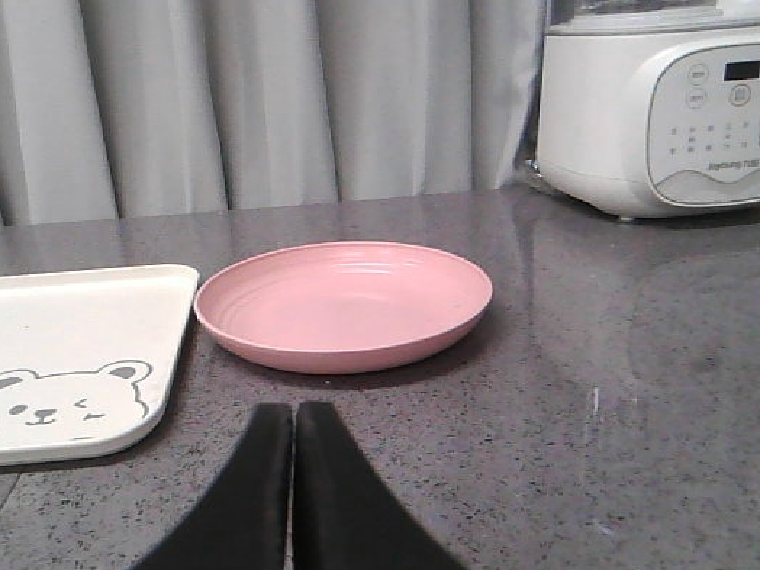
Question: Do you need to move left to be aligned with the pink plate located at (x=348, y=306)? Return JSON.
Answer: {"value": false}

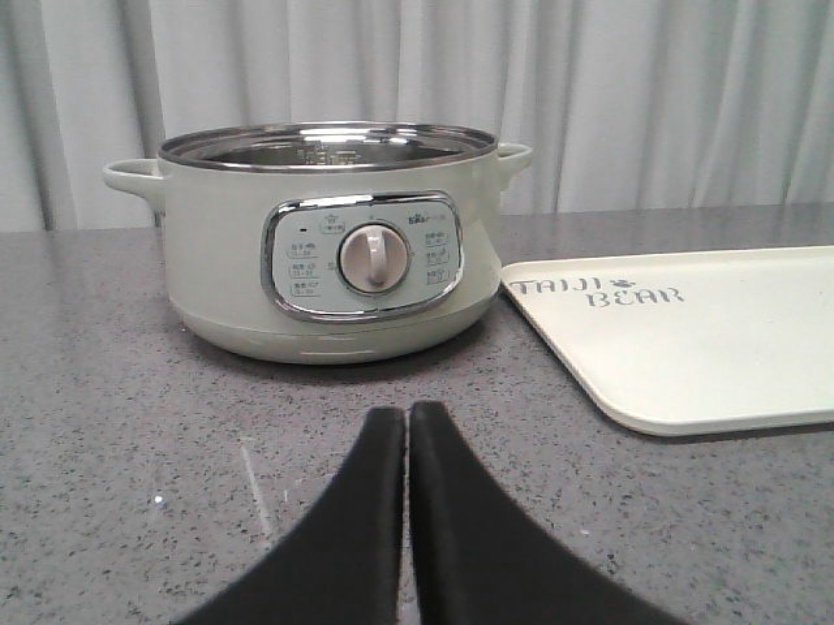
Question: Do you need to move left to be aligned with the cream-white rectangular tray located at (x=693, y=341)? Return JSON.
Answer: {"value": false}

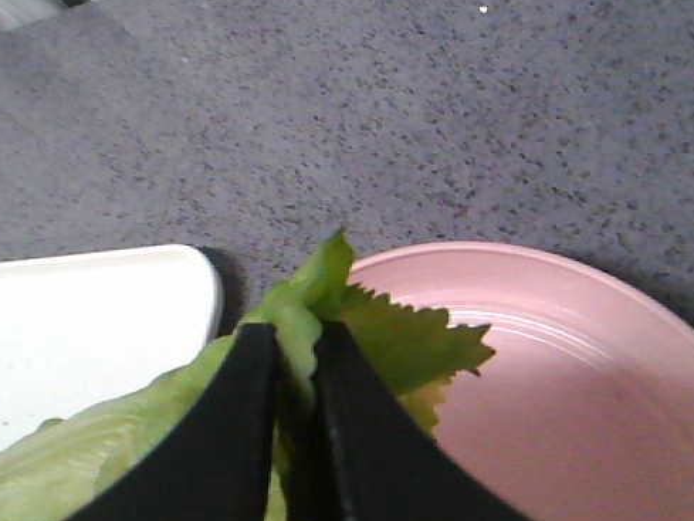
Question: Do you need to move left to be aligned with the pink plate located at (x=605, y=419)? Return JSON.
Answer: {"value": false}

